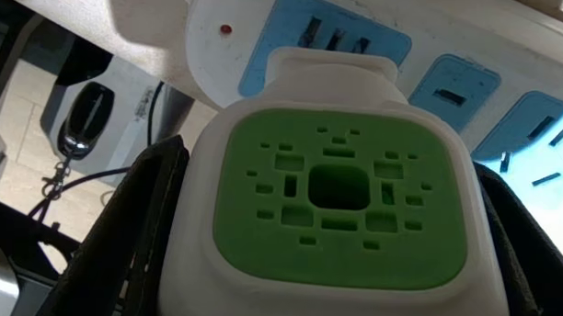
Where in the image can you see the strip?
[467, 131]

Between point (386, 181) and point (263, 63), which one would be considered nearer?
point (386, 181)

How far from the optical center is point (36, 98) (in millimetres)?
941

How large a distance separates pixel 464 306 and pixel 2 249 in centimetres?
33.2

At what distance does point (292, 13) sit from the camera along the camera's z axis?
0.507 feet

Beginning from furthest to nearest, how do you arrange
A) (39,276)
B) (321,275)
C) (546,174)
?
(39,276), (546,174), (321,275)

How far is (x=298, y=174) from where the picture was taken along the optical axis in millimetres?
91

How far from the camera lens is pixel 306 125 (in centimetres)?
9.8

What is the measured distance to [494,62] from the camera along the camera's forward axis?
15.9 cm

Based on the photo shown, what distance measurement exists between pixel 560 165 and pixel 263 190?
0.12m

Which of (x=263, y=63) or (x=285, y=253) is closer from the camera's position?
(x=285, y=253)

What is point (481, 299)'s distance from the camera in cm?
8.0

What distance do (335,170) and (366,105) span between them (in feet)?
0.07

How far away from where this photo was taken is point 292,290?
0.257ft

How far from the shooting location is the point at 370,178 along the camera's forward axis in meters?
0.09

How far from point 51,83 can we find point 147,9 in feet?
2.60

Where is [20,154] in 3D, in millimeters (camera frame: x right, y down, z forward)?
(-453, -5, 1032)

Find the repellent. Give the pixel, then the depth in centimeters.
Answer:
(332, 271), 8.0 centimeters

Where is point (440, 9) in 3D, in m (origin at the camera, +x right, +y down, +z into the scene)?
(0.039, -0.036, 0.152)
